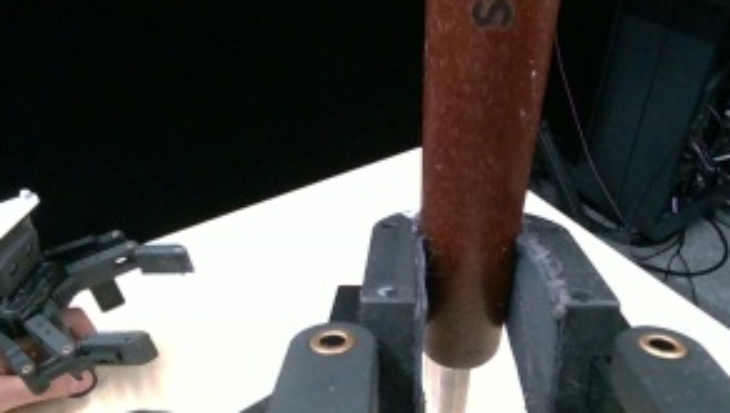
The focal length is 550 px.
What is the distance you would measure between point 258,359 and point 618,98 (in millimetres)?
1282

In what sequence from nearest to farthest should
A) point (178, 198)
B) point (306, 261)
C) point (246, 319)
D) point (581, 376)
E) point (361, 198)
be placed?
point (581, 376), point (246, 319), point (306, 261), point (361, 198), point (178, 198)

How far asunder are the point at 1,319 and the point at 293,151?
29.65 inches

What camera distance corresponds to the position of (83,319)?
440 millimetres

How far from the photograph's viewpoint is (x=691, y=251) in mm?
1504

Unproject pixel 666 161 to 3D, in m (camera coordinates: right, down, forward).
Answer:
(0.782, -0.117, 1.347)

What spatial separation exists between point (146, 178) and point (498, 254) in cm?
94.2

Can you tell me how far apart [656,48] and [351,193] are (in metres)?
1.02

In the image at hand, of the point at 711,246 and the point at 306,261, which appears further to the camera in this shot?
the point at 711,246

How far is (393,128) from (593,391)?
3.793ft

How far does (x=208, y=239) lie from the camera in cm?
59.0

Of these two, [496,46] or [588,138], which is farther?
[588,138]

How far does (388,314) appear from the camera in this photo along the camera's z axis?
0.07 metres

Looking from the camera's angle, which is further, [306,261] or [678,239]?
[678,239]

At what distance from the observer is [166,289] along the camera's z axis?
1.750ft

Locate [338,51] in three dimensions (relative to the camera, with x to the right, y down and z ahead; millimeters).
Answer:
(-47, -293, 1041)

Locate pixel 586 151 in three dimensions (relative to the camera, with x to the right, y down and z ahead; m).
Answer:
(0.651, -0.162, 1.549)

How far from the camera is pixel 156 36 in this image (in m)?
0.85

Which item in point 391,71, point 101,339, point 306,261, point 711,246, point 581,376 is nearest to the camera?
point 581,376

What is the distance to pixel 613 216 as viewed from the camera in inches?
61.40

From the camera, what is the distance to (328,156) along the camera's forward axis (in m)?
1.15

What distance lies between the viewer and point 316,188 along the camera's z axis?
64.9 cm

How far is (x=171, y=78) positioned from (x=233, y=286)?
49.0 cm
